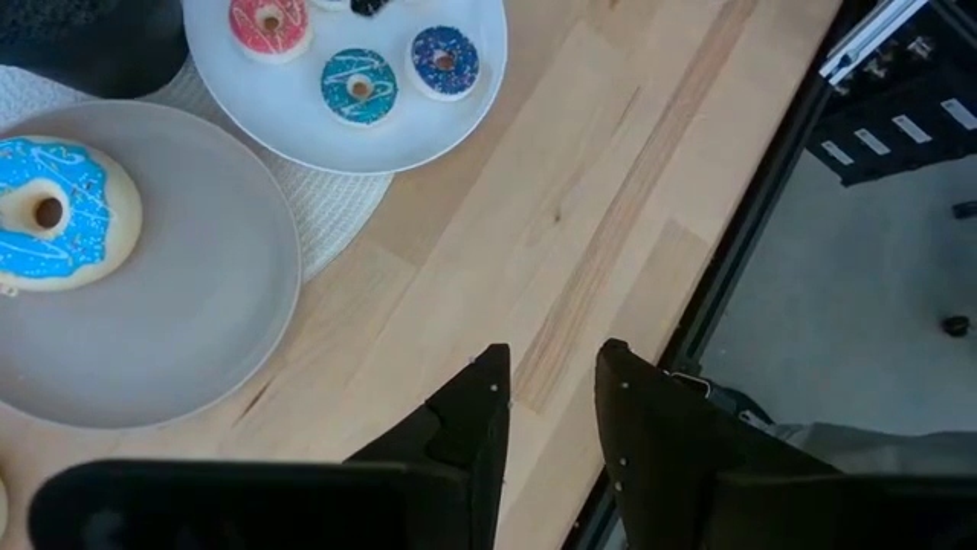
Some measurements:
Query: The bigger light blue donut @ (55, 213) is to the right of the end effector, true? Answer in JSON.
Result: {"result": false}
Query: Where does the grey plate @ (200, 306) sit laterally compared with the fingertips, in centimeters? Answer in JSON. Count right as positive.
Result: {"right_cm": -18.9}
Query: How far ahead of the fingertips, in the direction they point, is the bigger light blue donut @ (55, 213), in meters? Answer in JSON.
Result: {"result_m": 0.166}
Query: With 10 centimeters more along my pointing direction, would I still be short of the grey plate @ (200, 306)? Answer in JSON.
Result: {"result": true}
